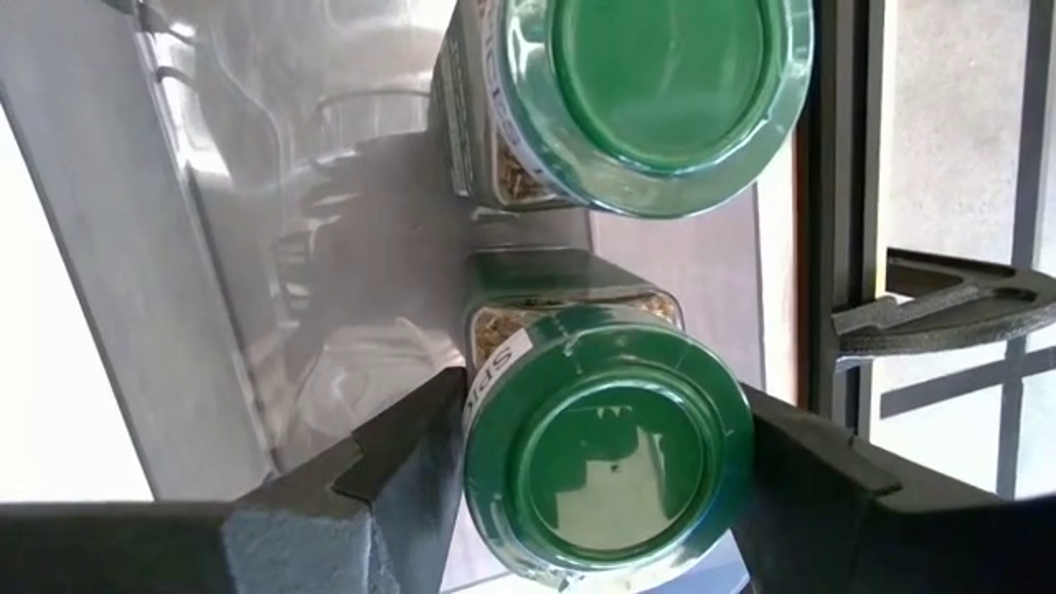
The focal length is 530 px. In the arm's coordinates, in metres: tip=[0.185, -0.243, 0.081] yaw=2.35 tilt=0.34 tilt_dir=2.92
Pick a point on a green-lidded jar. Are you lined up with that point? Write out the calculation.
Green-lidded jar: pixel (603, 462)
Going straight down, the gripper lands at: (586, 391)
Gap right in the image ≈ -0.008 m (as if seen from straight overhead; perspective puts the point's pixel right of the landing spot)
Gap up in the image ≈ 0.000 m
Image right, in the arm's axes = (cos(yaw), sin(yaw)) = (cos(2.35), sin(2.35)) = (-0.703, 0.711)
Image up, in the arm's axes = (-sin(yaw), cos(yaw)) = (-0.711, -0.703)
Move = gap right × image right + gap up × image up = -0.008 × (-0.703, 0.711) + 0.000 × (-0.711, -0.703) = (0.006, -0.006) m
Goal = tip + move = (0.185, -0.243) + (0.006, -0.006) = (0.191, -0.249) m
Length of the move = √(0.006² + (-0.006)²) = 0.008 m
Lined up (within 0.02 m)? 0.008 < 0.02, so yes
